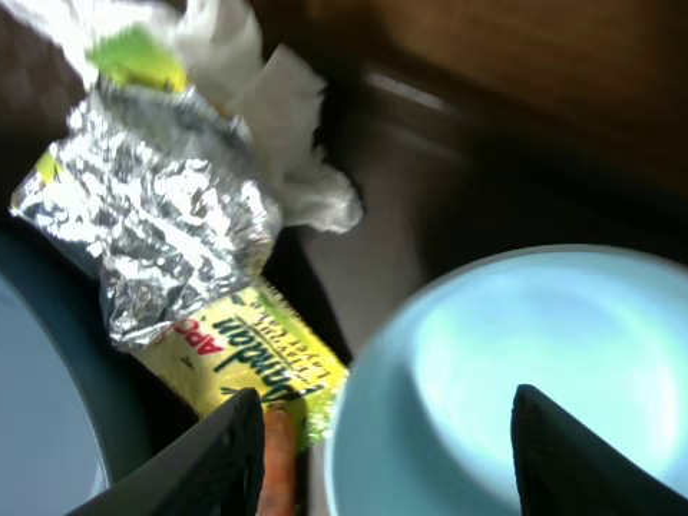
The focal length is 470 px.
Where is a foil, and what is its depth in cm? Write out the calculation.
Pixel: (146, 199)
Edge pixels: (78, 105), (225, 294)
Span in the image = sqrt((225 - 78)**2 + (294 - 105)**2) = 239 px
Physical span ~ 6.7 cm
Depth = focal length * physical span / span in the image = 470 * 6.7 / 239 = 13.2 cm
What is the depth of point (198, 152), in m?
0.10
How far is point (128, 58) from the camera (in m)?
0.09
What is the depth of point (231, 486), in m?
0.08
